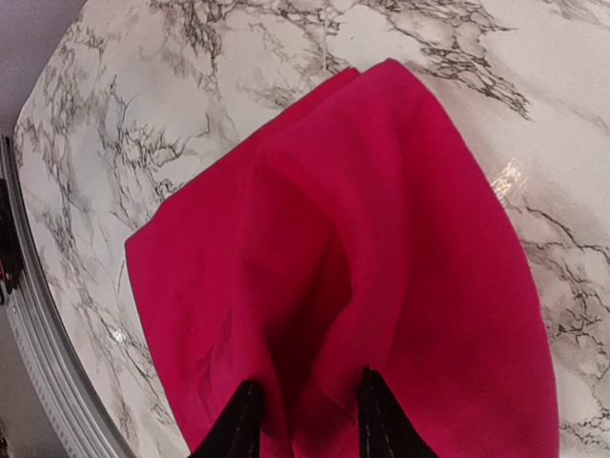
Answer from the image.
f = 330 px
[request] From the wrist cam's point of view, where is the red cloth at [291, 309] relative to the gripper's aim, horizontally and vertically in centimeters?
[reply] Slide 0.3 centimeters left and 1.4 centimeters up.
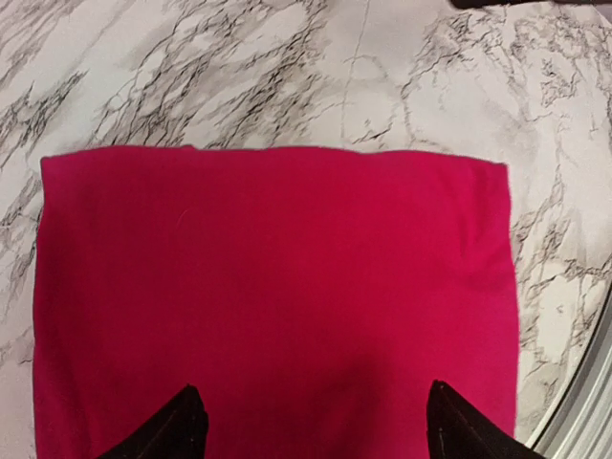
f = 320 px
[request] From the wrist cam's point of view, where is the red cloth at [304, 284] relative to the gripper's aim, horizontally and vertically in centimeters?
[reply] Slide 0.4 centimeters left and 1.6 centimeters up.
